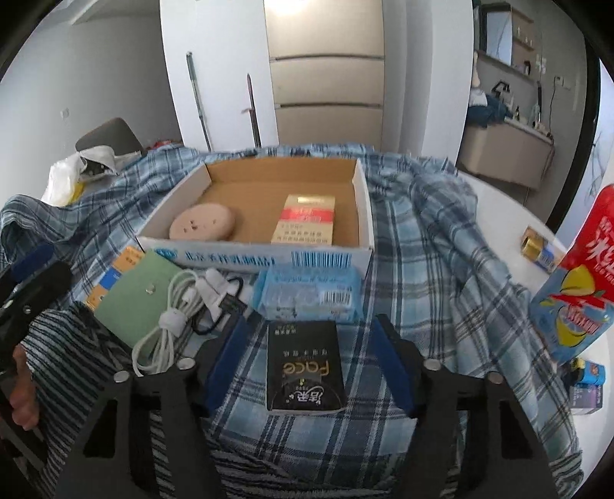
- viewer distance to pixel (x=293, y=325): 15.9 centimetres
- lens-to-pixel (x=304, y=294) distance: 17.1 centimetres
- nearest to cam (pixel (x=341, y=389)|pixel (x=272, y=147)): Pixel (x=341, y=389)
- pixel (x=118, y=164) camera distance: 43.7 centimetres
